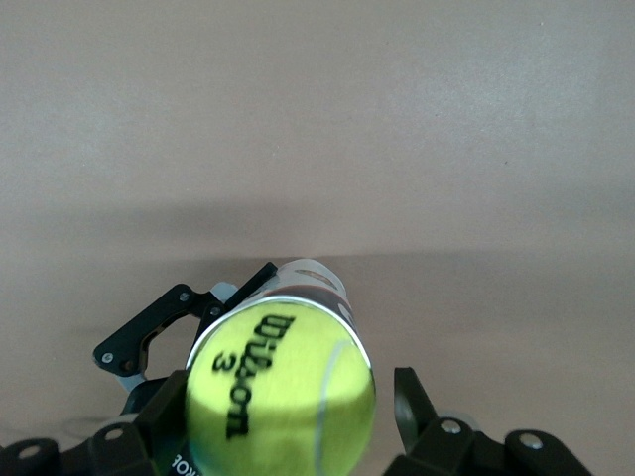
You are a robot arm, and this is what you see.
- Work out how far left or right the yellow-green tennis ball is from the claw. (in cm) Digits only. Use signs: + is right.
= -0.2
